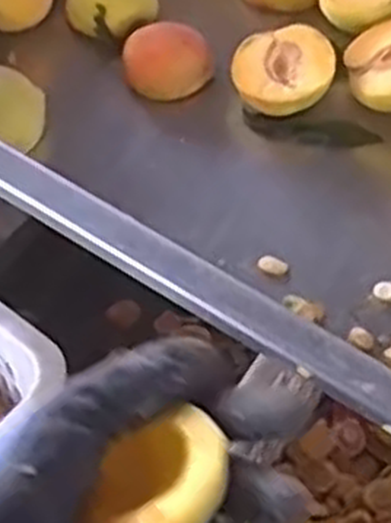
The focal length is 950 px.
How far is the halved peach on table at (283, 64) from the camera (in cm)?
58.2
